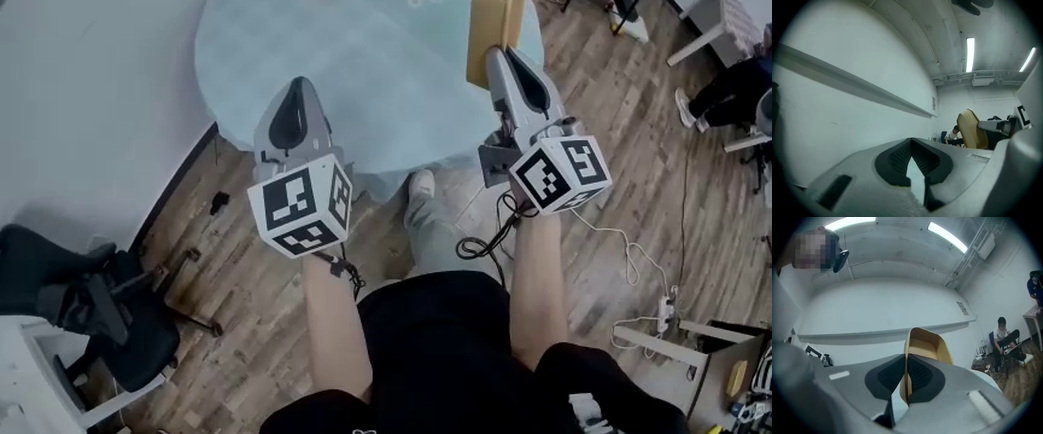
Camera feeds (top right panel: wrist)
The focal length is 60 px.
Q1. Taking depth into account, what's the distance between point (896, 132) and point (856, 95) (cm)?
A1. Best guess: 84.2 centimetres.

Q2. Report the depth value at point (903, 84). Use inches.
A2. Depth: 43.1 inches.

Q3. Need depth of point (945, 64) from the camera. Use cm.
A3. The camera is 193.2 centimetres from point (945, 64).

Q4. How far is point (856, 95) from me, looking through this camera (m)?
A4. About 0.632 metres from the camera.

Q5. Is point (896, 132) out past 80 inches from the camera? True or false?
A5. False

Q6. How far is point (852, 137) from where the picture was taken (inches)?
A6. 21.5 inches.

